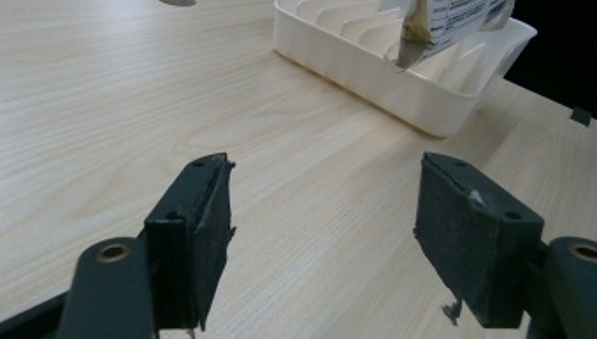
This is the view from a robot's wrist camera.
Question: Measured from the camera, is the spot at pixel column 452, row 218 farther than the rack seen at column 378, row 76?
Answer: Nope.

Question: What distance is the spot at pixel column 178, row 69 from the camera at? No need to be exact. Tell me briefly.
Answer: Roughly 35 centimeters from the viewpoint.

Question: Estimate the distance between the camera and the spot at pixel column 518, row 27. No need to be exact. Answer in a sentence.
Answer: I'd say 37 centimeters.

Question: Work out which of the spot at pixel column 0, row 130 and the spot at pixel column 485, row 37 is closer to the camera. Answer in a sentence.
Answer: The spot at pixel column 0, row 130 is closer.

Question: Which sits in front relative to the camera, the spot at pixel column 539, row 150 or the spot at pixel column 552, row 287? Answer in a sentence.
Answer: It looks like the spot at pixel column 552, row 287 is nearer.

